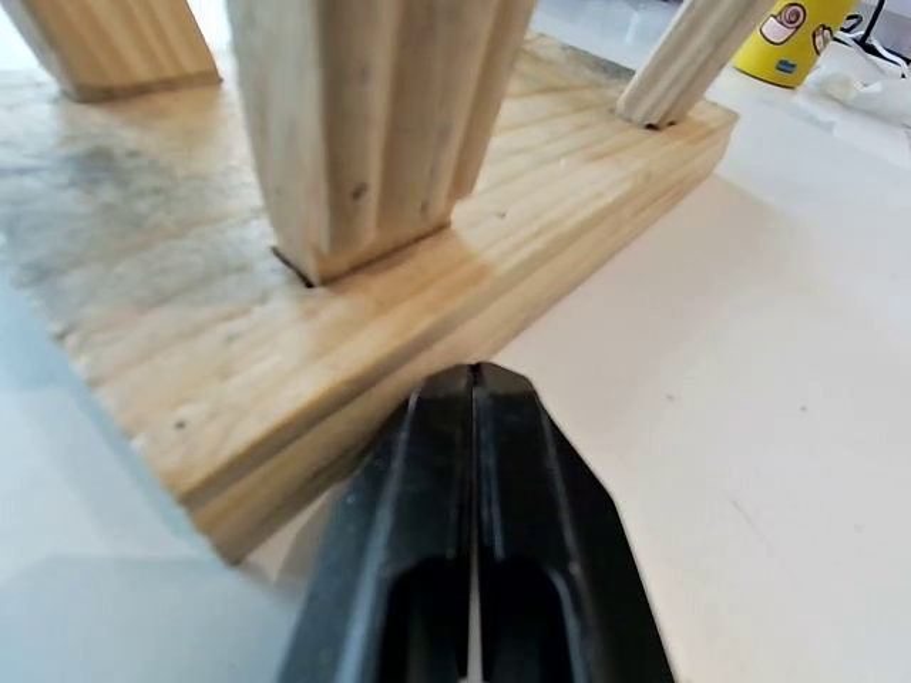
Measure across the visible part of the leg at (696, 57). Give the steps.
True size ≈ 2.5 cm
Opposite edges: (666, 34), (717, 73)
Size in the image = √((717 - 666)² + (73 - 34)²) = 64 px
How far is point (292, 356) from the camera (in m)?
0.069
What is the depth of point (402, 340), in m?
0.075
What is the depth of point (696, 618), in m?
0.081
